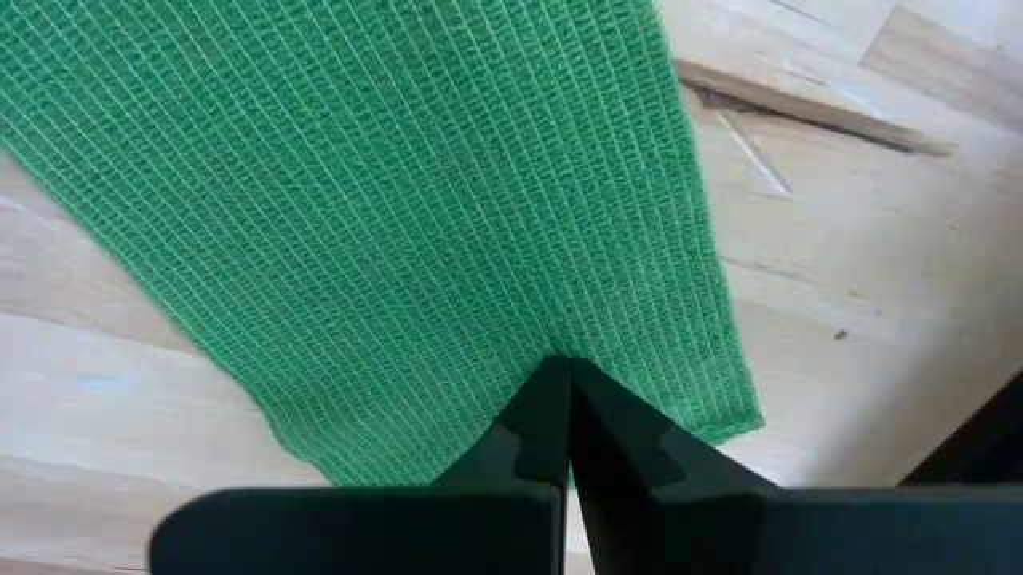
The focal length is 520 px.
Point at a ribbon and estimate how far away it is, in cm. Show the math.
Pixel: (370, 210)
Opposite edges: (103, 242), (713, 242)
Apparent size = 713 − 103 = 610 px
Actual size ≈ 11.0 cm
Depth = focal length × actual size ÷ apparent size = 520 × 11.0 ÷ 610 = 9.4 cm
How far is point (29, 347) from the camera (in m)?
0.103
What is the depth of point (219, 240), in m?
0.091
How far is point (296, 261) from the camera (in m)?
0.094
